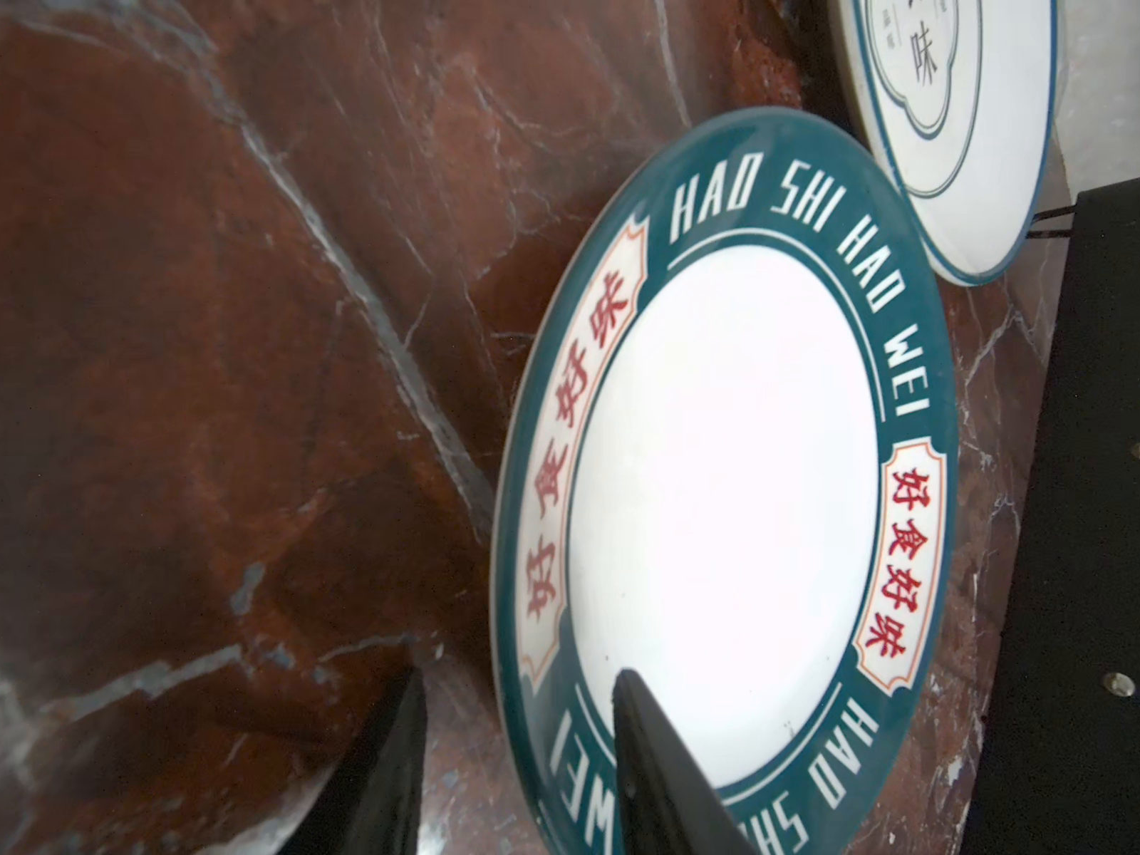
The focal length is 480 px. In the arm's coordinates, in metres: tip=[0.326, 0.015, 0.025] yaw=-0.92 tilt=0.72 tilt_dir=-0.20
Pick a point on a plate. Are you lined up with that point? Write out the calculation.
Plate: at (724, 509)
Going straight down, the gripper lands at: (525, 696)
Error right in the picture ≈ 0.074 m
Error up in the picture ≈ 0.026 m
Picture right, in the arm's axes = (cos(yaw), sin(yaw)) = (cos(-0.92), sin(-0.92)) = (0.606, -0.796)
Picture up, in the arm's axes = (-sin(yaw), cos(yaw)) = (0.796, 0.606)
Move = error right × picture right + error up × picture up = 0.074 × (0.606, -0.796) + 0.026 × (0.796, 0.606) = (0.066, -0.043) m
New position = tip + move = (0.326, 0.015) + (0.066, -0.043) = (0.392, -0.028) m
Distance to move = √(0.066² + (-0.043)²) = 0.079 m
Lined up (within 0.02 m)? 0.079 ≥ 0.02, so no
